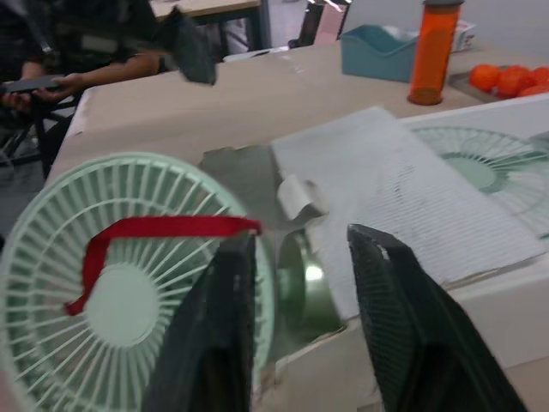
**Question:** Estimate how far from the lens the spot at pixel x=502, y=193 is. I need it in cm.
**Answer:** Around 16.7 cm.

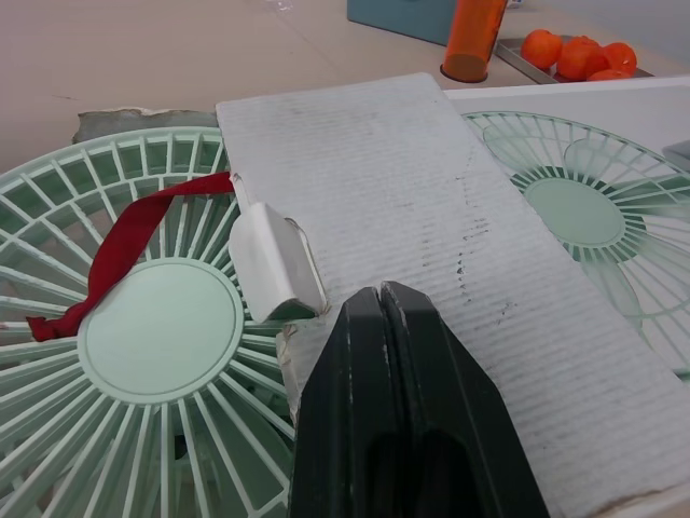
**Question:** Estimate how far from the lens the box seen at x=431, y=216 is. I need it in cm.
**Answer:** Around 12.1 cm.

